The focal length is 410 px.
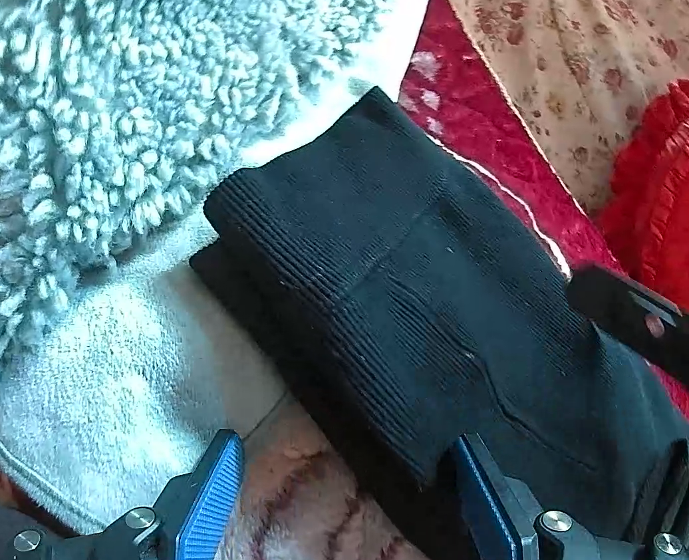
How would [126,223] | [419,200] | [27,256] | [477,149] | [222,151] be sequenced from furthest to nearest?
[477,149] > [419,200] > [222,151] > [126,223] > [27,256]

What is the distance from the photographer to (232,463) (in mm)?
104

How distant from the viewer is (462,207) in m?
0.17

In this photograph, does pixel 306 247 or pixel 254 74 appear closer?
pixel 306 247

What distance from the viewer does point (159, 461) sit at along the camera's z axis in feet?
0.34

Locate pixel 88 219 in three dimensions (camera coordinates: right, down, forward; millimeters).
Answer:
(-68, -19, 94)

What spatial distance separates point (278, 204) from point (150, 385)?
0.218 ft

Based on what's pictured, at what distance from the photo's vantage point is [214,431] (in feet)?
0.37

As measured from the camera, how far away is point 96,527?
9.0 centimetres

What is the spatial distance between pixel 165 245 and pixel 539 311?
0.15 m

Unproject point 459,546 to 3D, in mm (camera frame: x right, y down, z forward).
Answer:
(39, 87, 112)

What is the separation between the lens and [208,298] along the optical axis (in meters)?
0.12

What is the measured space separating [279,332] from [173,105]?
3.18 inches

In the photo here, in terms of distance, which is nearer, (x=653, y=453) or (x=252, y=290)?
(x=252, y=290)

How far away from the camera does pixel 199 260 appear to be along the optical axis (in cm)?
12.0

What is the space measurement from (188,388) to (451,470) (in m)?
0.08

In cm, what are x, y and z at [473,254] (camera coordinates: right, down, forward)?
(5.2, -1.1, 16.0)

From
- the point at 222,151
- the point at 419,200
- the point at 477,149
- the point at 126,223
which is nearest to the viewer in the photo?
the point at 126,223

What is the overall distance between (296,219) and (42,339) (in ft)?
0.29

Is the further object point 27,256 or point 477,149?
point 477,149

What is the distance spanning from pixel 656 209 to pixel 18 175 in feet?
1.48

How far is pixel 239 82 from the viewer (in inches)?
5.36

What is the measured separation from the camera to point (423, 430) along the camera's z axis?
0.11 meters
